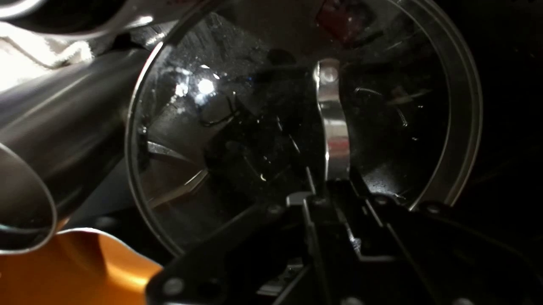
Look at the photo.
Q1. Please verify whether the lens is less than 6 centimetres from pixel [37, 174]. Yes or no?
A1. No.

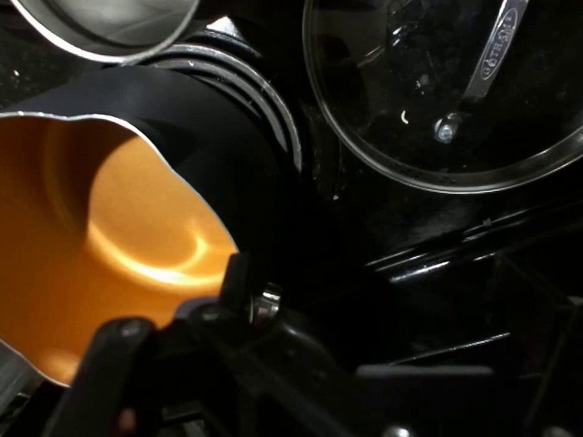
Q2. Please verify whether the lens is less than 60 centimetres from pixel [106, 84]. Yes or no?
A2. Yes.

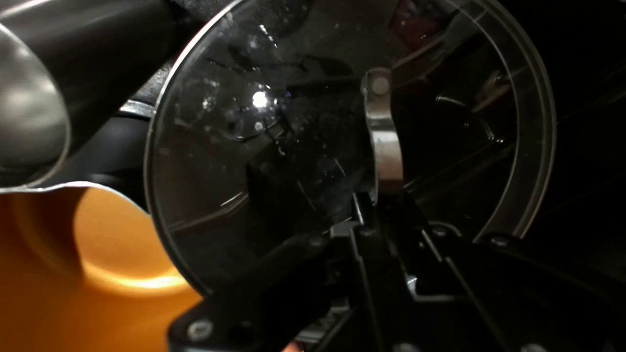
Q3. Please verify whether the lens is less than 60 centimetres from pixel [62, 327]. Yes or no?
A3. Yes.

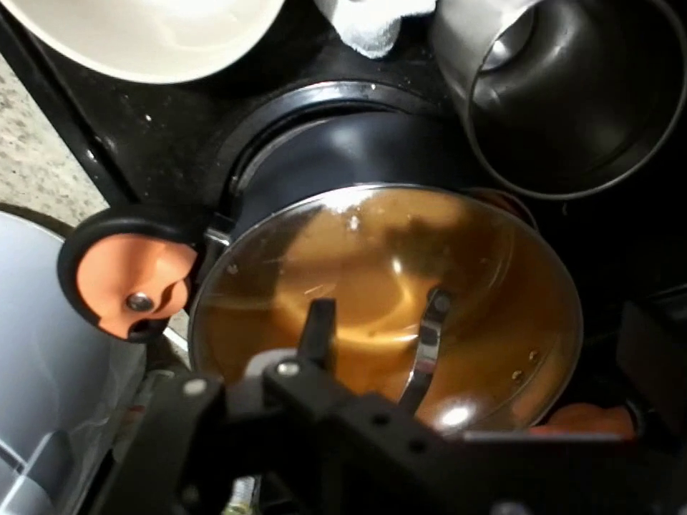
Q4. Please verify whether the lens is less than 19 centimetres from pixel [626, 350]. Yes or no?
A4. Yes.

